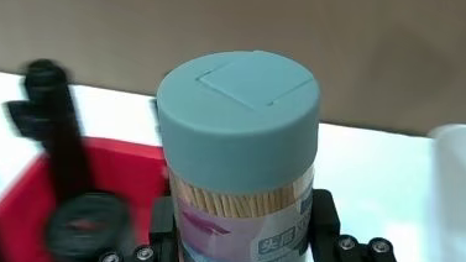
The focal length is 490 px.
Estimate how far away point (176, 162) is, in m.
0.12
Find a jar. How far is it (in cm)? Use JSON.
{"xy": [237, 111], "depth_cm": 11.8}
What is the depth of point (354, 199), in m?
0.46
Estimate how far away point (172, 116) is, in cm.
11.8
